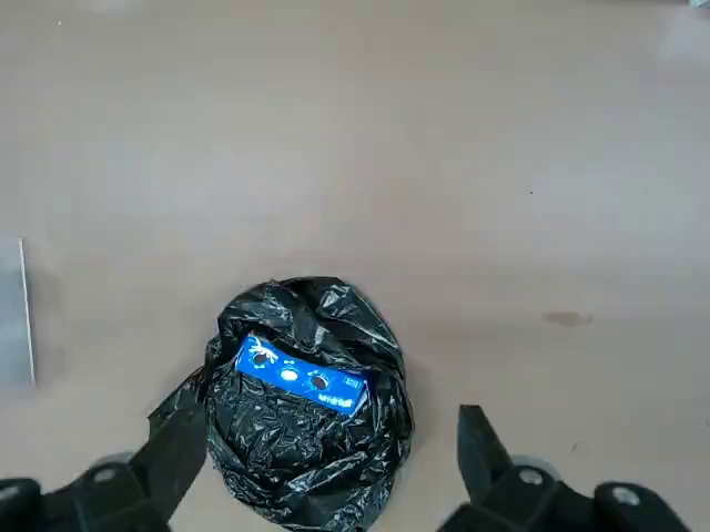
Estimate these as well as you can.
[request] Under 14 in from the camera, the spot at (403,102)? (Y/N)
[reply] N
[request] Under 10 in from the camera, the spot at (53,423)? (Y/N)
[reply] N
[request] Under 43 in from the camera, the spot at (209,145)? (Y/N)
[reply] Y
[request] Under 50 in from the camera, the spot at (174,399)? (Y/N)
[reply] Y
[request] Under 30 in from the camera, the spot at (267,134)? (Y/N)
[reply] Y
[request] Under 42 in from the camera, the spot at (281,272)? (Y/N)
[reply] Y
